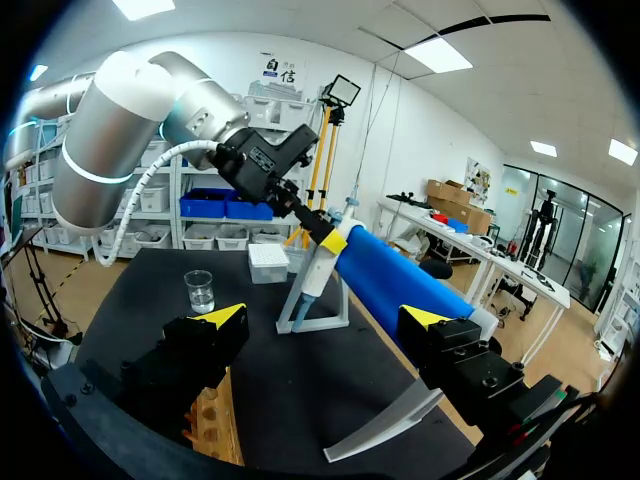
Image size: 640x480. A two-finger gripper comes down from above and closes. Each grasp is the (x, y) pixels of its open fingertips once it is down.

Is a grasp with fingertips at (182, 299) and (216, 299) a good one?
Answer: No

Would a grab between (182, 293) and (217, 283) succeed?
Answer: Yes

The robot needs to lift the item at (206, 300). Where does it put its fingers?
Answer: [[182, 290], [217, 286]]

